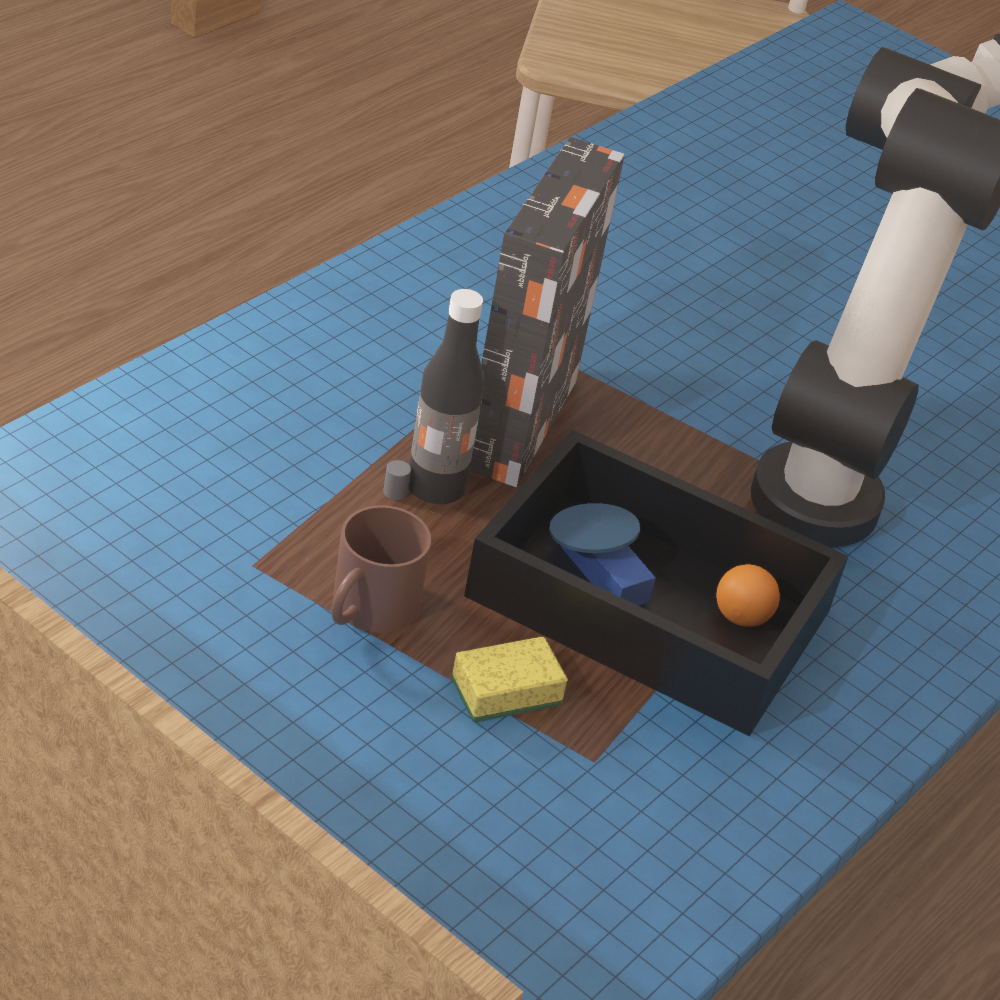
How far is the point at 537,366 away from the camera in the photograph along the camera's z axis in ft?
6.456

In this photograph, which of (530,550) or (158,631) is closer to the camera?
(158,631)

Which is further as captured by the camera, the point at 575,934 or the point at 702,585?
the point at 702,585

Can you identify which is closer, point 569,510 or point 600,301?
point 569,510

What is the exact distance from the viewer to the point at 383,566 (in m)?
1.832

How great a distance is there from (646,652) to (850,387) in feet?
1.133

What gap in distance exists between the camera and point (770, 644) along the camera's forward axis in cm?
194.7

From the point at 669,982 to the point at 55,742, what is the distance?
0.537 meters

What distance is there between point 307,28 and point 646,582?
236.0cm

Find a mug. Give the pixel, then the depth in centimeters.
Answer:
[379, 585], 184.7 centimeters

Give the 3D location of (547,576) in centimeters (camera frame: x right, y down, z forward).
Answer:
(4.3, 7.0, 187.2)

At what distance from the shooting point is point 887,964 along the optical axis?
8.211 feet

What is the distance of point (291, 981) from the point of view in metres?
1.367

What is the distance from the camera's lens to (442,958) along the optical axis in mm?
1232

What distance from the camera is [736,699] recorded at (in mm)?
1839

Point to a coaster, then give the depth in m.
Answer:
[594,528], 1.963 m

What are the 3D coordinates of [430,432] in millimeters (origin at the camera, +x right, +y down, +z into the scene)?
(-67, -65, 1978)

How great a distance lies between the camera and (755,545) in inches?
77.94

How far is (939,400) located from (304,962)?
3.942 ft
